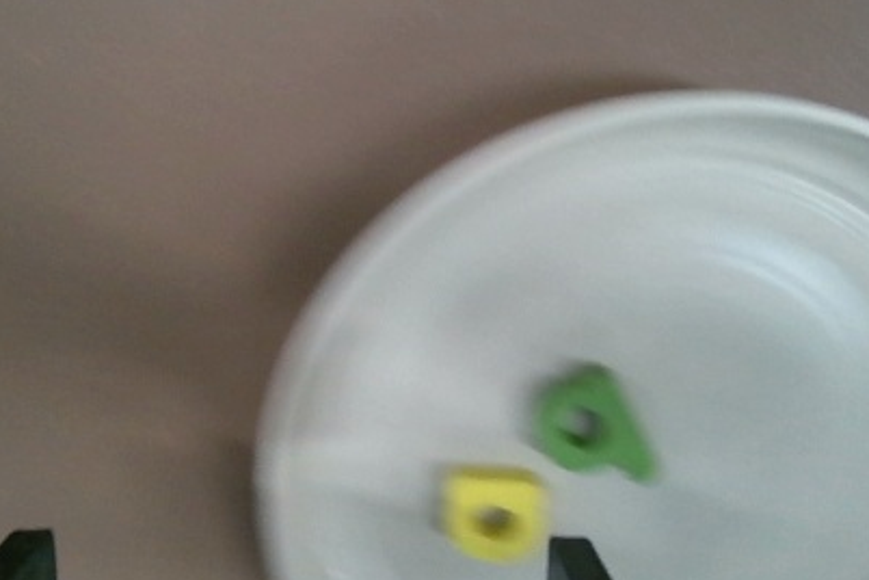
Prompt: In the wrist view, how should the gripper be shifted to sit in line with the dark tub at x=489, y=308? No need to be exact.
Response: I don't see the dark tub anywhere in the frame.

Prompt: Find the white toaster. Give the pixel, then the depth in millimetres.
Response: I can't spot any white toaster.

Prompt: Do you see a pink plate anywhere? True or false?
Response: False

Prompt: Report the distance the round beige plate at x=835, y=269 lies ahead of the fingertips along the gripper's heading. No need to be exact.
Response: About 44 mm, forward only.

